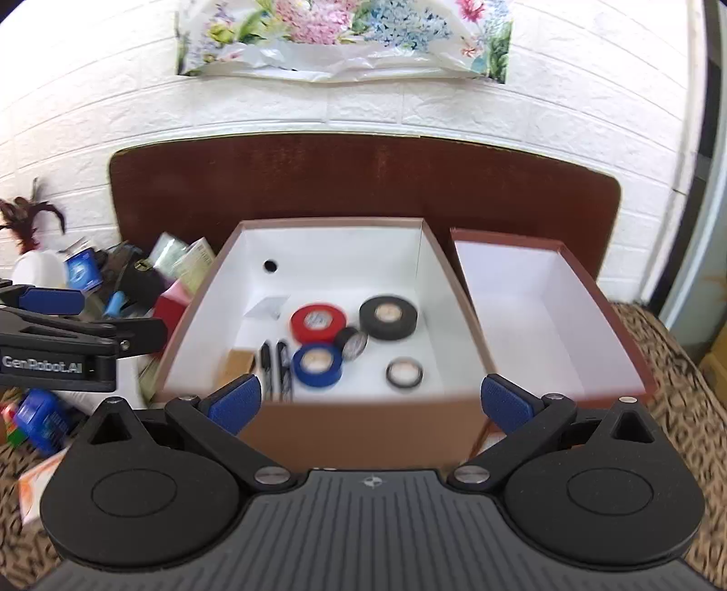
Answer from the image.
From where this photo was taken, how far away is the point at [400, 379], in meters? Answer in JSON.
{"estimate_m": 0.388}
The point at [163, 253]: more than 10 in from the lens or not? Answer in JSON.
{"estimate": true}
